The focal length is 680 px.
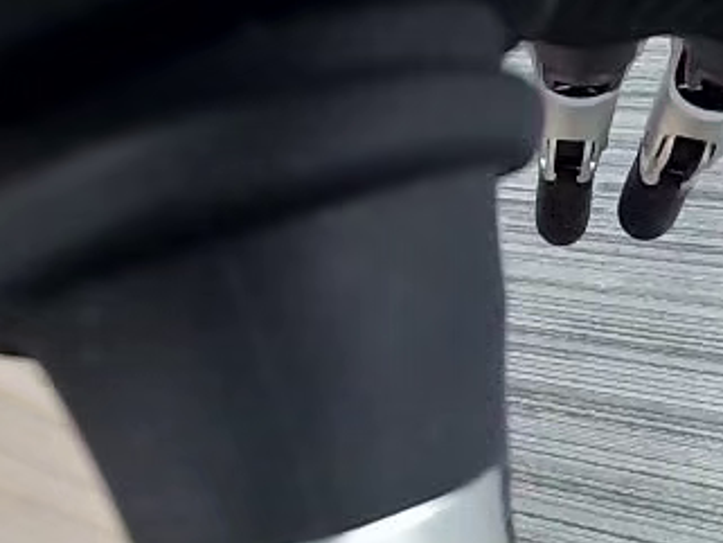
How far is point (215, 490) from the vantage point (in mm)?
56

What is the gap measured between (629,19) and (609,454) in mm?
636

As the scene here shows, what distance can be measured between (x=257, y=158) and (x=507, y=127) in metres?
0.023

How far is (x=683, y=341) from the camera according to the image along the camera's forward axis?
688 millimetres

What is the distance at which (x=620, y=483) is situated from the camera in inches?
24.57

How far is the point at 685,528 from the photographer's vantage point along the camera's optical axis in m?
0.581

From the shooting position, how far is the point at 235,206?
0.168 feet

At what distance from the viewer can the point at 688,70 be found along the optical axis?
0.358 feet

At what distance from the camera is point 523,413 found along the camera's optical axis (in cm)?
70.0

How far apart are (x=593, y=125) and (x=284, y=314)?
9.5 cm

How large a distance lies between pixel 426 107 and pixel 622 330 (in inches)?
28.48

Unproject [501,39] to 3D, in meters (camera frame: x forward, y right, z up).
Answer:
(0.063, 0.013, 0.020)

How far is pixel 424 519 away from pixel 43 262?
0.036 m

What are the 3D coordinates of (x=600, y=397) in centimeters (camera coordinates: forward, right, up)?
(68.2, 25.0, -13.1)

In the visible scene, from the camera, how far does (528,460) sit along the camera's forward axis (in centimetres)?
66.9

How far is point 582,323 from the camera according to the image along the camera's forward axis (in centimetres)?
74.0

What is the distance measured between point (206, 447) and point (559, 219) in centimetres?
13.0

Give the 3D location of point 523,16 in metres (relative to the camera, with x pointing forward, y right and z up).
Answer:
(0.065, 0.015, 0.023)
